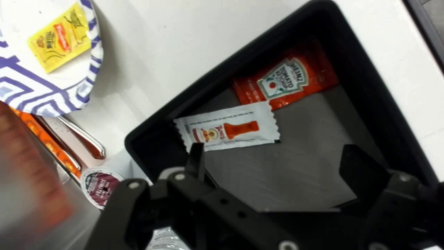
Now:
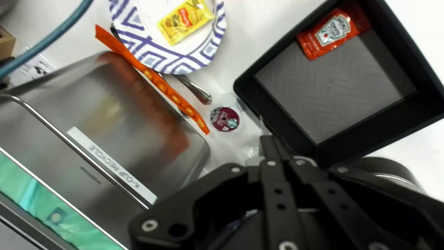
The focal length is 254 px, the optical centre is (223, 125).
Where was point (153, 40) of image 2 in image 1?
[20, 62]
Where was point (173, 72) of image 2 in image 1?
[35, 112]
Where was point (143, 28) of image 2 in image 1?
[5, 44]
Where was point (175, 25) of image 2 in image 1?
[49, 46]
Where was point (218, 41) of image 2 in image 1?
[93, 77]
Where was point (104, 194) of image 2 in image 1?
out of view
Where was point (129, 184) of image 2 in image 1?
out of view
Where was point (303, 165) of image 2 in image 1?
on the gripper
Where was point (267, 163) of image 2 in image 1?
on the gripper
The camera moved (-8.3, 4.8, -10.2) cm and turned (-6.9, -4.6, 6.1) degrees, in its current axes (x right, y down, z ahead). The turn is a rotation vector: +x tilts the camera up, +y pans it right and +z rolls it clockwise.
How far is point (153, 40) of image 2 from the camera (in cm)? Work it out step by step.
In image 1: (20, 62)
Lens distortion: small
Corrected for the turn = (20, 62) rotated by (6.9, 4.6, -6.1) degrees = (39, 54)
Parallax in x = 39 − 153 = -114 px
Pixels from centre = 39 − 223 = -184 px
Depth = (focal length × move right − pixels from centre × move ahead) / parallax = (254 × (-8.3) − (-184) × (-10.2)) / (-114) = (-2108.2 − 1876.8) / (-114) = -3985 / (-114) = 35.0 cm
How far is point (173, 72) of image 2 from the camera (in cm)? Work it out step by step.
In image 1: (35, 112)
Lens distortion: small
Corrected for the turn = (35, 112) rotated by (6.9, 4.6, -6.1) degrees = (62, 101)
Parallax in x = 62 − 173 = -111 px
Pixels from centre = 62 − 223 = -161 px
Depth = (focal length × move right − pixels from centre × move ahead) / parallax = (254 × (-8.3) − (-161) × (-10.2)) / (-111) = (-2108.2 − 1642.2) / (-111) = -3750.4 / (-111) = 33.8 cm
